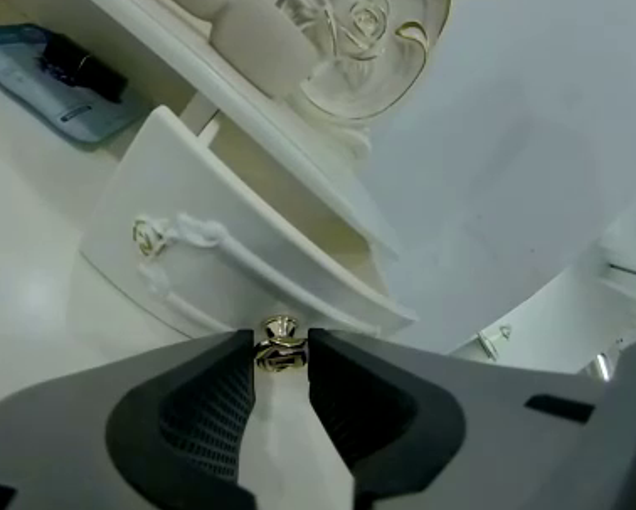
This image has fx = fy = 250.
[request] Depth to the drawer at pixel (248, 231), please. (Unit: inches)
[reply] Along the camera's viewing axis, the drawer at pixel (248, 231) is 3.7 in out.
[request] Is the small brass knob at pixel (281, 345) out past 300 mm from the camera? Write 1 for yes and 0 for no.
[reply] 0
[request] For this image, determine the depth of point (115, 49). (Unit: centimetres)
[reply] In camera coordinates, point (115, 49) has a depth of 12.1 cm.
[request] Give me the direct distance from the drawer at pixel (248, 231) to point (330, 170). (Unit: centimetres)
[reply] As the crow flies, the drawer at pixel (248, 231) to point (330, 170) is 8.2 cm.
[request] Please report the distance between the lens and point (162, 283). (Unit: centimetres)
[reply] Relative to the camera, point (162, 283) sits at a depth of 10.2 cm.
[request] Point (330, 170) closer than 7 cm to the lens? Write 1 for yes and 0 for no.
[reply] 0
